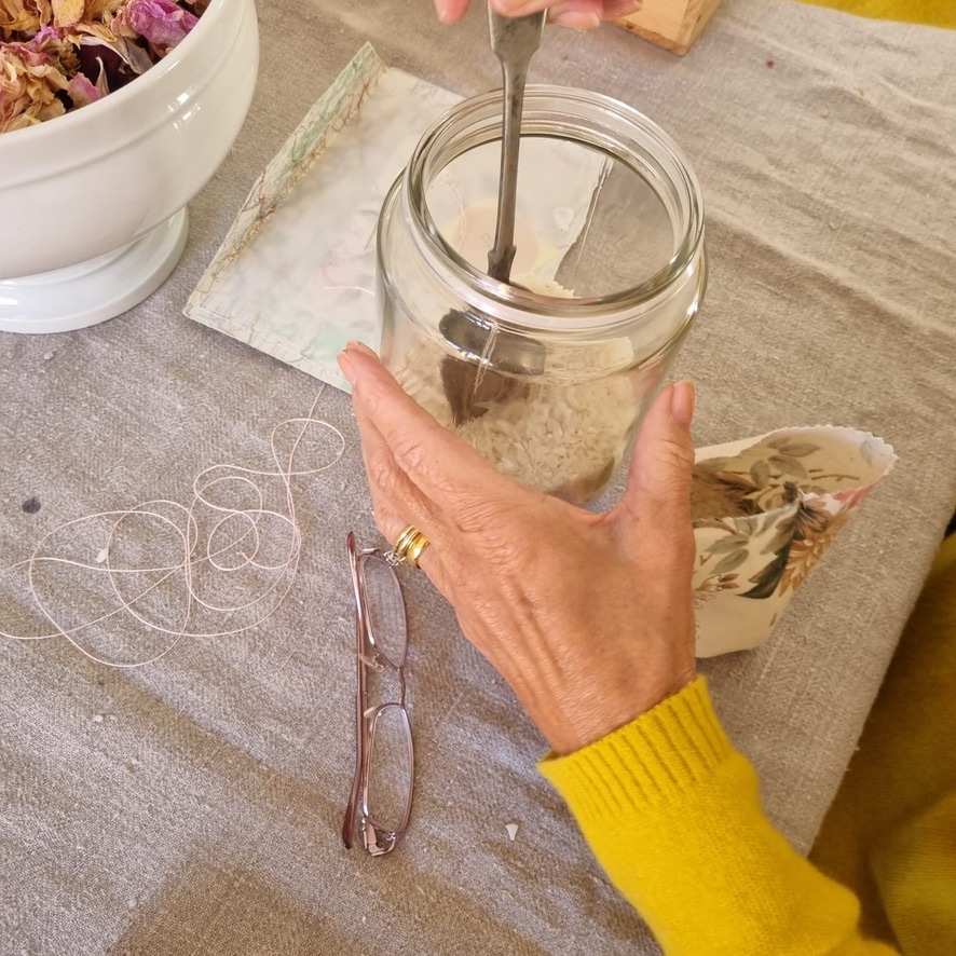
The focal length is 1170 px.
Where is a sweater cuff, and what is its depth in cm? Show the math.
Location: (642, 758)
Endpoints: (562, 796), (718, 721)
Apparent size = √((718 - 562)² + (796 - 721)²) = 173 px
True size ≈ 6.2 cm
Distance from the camera = focal length · true size / apparent size = 1170 · 6.2 / 173 = 41.9 cm
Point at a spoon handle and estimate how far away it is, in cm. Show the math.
Location: (514, 77)
Endpoints: (501, 280), (518, 16)
Apparent size = √((518 - 501)² + (280 - 16)²) = 265 px
True size ≈ 9.1 cm
Distance from the camera = focal length · true size / apparent size = 1170 · 9.1 / 265 = 40.2 cm
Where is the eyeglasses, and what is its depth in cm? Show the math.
Location: (378, 706)
Endpoints: (378, 550), (381, 855)
Apparent size = √((381 - 378)² + (855 - 550)²) = 305 px
True size ≈ 12.8 cm
Distance from the camera = focal length · true size / apparent size = 1170 · 12.8 / 305 = 49.1 cm
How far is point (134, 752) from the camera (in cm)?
47.8
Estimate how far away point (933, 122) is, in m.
0.66
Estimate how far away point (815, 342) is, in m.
0.59
